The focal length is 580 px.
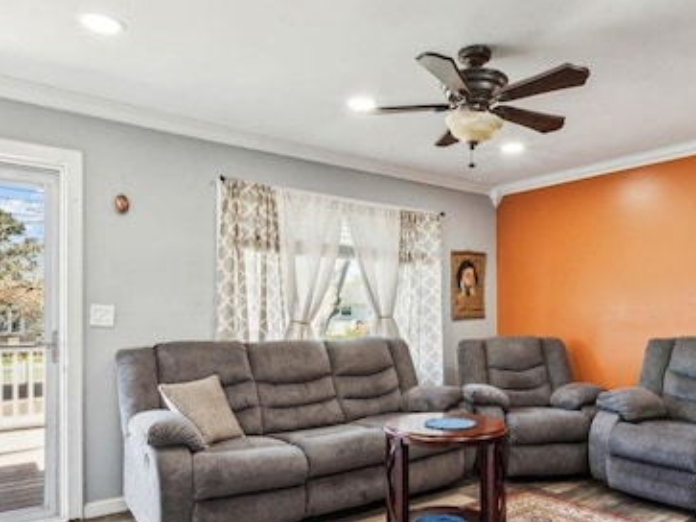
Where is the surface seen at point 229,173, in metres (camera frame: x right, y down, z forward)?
(-0.82, -0.60, 4.26)

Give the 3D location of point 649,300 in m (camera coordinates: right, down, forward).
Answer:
(2.39, 0.31, 4.41)

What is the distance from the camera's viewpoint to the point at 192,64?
315cm

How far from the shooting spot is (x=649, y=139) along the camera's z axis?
13.5ft

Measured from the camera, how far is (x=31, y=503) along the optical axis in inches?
141

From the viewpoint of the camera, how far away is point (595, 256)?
4.83 meters

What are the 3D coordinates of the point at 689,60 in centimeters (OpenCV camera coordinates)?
(171, -99, 287)

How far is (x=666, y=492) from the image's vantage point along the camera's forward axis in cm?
332

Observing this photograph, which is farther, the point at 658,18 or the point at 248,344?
the point at 248,344

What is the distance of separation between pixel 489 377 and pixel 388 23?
3.09m

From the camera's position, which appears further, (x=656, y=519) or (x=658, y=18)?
(x=656, y=519)

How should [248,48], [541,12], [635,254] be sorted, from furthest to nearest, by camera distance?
[635,254] > [248,48] > [541,12]

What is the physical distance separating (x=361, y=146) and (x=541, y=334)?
240cm

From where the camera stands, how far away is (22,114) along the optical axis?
354 cm

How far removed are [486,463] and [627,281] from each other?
8.60 feet

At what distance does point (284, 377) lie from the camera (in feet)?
13.0

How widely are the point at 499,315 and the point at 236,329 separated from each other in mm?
2802

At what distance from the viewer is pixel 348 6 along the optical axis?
252 cm

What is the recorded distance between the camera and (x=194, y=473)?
289 cm

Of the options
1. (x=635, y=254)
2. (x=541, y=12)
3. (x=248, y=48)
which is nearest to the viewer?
(x=541, y=12)

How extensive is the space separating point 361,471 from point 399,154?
2.47 meters

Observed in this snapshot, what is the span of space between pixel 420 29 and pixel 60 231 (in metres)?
2.39

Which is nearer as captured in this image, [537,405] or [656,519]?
[656,519]
